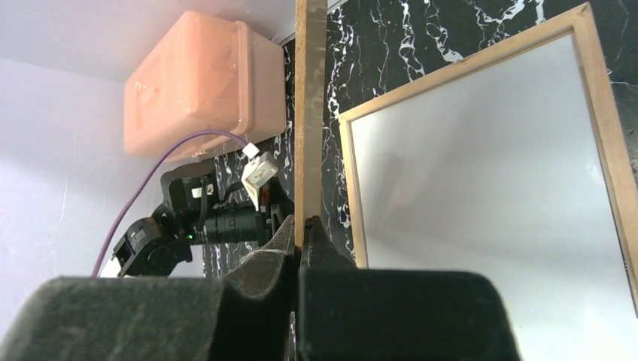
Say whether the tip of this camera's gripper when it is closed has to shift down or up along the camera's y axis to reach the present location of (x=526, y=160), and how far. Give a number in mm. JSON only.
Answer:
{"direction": "up", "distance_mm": 44}

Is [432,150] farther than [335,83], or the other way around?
[335,83]

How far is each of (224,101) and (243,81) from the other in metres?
0.05

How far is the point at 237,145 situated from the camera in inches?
29.41

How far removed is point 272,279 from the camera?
0.07m

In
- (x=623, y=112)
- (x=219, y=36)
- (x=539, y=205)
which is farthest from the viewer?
(x=219, y=36)

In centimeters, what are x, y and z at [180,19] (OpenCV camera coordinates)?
(-24.0, -28.4, 56.0)

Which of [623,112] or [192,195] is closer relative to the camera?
[623,112]

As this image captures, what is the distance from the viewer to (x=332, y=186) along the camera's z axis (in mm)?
580

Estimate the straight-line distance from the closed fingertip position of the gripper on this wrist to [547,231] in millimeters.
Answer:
323

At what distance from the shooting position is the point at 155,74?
0.65 metres

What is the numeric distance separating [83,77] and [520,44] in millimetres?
944

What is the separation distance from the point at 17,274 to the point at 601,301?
0.99m

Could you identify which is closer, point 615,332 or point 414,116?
point 615,332

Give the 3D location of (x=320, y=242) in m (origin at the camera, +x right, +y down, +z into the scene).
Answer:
(0.000, 0.019, 0.106)

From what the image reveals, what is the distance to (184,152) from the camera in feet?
2.42

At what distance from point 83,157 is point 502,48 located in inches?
35.51

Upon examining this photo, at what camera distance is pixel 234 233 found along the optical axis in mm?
471

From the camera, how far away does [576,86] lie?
0.33 m

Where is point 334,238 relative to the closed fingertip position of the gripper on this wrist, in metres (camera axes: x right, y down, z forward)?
(0.034, 0.077, 0.425)

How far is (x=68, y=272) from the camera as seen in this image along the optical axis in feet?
2.45

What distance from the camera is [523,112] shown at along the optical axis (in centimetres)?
36.6

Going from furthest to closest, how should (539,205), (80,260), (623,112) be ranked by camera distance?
(80,260) > (539,205) > (623,112)

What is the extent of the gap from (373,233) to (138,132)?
568mm

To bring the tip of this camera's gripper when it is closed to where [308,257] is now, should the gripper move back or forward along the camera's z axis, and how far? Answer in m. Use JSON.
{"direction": "back", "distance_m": 0.057}

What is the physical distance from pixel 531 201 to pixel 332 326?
40.4 centimetres

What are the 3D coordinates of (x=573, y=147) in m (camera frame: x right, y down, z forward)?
(0.262, -0.038, 0.332)
